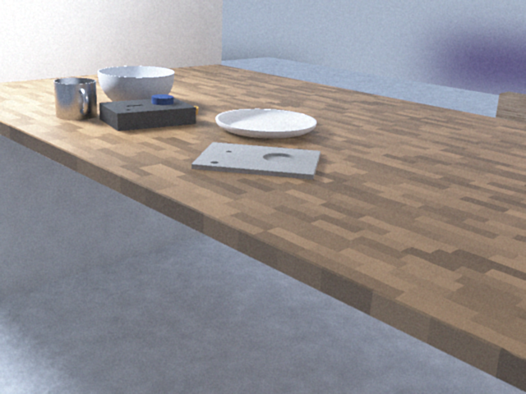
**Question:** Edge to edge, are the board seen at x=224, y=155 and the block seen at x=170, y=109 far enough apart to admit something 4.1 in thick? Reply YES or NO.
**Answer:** YES

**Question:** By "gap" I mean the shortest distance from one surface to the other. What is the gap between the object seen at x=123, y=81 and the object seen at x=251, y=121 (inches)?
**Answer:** around 6.4 in

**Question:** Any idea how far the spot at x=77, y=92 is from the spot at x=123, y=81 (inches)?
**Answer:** around 4.3 in

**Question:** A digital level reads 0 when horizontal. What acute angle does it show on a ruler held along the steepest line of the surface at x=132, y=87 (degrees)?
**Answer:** around 80°

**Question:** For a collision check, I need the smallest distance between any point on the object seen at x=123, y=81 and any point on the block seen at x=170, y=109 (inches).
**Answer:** around 0.9 in

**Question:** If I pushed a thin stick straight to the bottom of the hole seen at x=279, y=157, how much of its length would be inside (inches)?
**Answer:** around 0.2 in

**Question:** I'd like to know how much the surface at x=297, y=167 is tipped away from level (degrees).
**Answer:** around 0°

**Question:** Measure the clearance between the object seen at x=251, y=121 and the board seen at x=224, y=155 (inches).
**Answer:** around 2.2 in

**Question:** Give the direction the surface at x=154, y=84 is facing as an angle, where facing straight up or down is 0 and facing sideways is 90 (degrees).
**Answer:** around 84°

